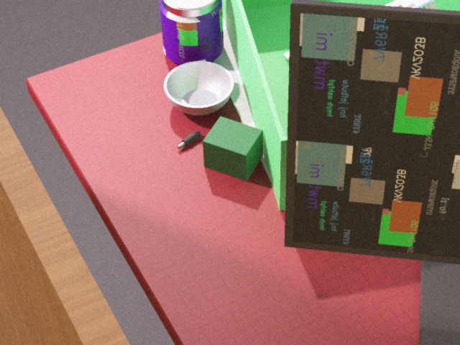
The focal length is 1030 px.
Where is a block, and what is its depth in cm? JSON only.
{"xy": [233, 148], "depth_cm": 126.8}
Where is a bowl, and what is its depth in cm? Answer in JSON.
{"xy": [198, 87], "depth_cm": 140.9}
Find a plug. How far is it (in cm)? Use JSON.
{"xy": [189, 139], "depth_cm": 133.4}
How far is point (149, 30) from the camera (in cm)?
255.3
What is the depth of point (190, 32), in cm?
139.4
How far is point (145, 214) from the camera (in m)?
1.259
